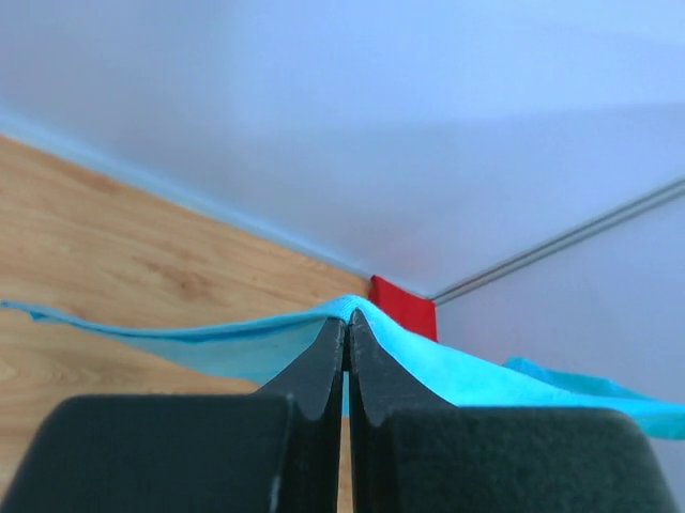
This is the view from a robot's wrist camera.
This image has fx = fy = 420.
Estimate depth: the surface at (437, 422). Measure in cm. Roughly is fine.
3 cm.
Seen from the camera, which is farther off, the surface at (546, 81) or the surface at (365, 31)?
The surface at (546, 81).
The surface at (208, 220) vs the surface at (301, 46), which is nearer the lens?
The surface at (301, 46).
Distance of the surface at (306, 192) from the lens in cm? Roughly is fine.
79 cm.
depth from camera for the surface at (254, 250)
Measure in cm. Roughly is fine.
83 cm.
